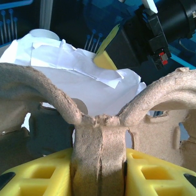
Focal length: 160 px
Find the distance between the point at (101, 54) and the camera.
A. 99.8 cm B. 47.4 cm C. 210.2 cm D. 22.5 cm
D
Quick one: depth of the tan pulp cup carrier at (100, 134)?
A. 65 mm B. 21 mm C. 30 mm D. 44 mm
A
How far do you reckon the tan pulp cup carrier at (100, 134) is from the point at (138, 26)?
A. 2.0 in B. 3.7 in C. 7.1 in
C
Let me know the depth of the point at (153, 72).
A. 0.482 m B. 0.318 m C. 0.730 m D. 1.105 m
C
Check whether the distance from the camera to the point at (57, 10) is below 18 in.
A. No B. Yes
A
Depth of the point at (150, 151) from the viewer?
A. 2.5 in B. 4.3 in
B
